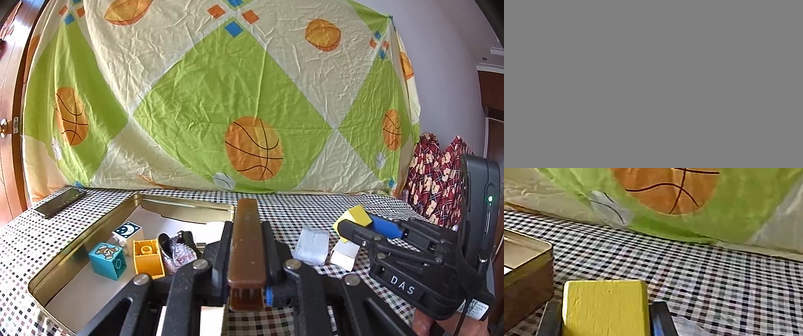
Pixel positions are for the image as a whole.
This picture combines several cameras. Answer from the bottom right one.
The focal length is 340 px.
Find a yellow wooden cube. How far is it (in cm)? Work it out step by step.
Location: (605, 322)
Endpoints: (562, 326), (649, 325)
Apparent size = sqrt((649 - 562)^2 + (326 - 325)^2) = 87 px
Actual size ≈ 2.8 cm
Depth = focal length * actual size / apparent size = 340 * 2.8 / 87 = 10.9 cm
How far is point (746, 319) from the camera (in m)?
0.299
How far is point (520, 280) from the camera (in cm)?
27.1
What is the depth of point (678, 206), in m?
0.427
